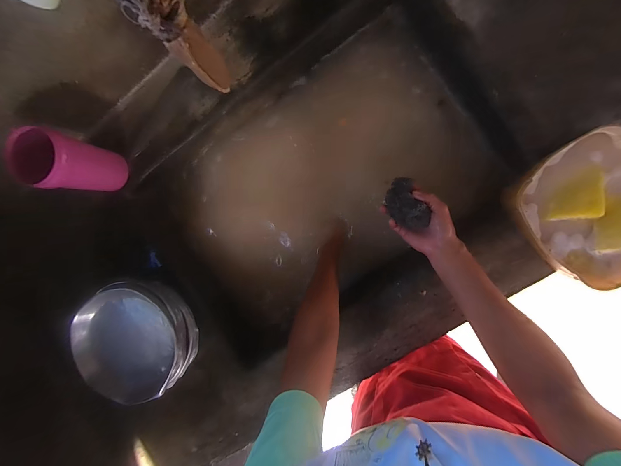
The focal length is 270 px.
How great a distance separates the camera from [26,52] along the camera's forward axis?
1.228 feet

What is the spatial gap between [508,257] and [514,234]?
4.1cm

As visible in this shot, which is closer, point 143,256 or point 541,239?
point 541,239

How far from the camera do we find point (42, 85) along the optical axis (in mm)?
422

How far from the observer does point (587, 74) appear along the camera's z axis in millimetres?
418

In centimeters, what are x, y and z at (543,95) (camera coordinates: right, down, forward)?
(37.0, -21.8, 43.2)

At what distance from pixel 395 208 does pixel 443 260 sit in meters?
0.110

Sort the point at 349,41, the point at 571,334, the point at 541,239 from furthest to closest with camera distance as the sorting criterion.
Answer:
the point at 571,334 > the point at 349,41 > the point at 541,239

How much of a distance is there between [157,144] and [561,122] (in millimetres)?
705

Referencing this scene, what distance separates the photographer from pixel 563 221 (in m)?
0.388

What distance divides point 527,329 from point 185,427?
64.8 centimetres

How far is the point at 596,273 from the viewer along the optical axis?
1.270 feet

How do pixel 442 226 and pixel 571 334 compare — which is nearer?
pixel 442 226

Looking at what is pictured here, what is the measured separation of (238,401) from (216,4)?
2.404 ft

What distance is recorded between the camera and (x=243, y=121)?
547 millimetres

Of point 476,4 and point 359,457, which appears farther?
point 476,4

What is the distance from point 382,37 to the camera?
525 mm

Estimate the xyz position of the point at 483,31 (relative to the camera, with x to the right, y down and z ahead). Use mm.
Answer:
(274, -319, 431)

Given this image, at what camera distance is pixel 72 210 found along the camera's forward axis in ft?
2.126

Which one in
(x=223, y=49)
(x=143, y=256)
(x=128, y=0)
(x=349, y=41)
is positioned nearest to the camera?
(x=128, y=0)

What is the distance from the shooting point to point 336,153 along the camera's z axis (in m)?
0.628

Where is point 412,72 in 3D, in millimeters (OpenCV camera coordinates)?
(196, -308, 523)

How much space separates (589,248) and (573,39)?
31.8 cm
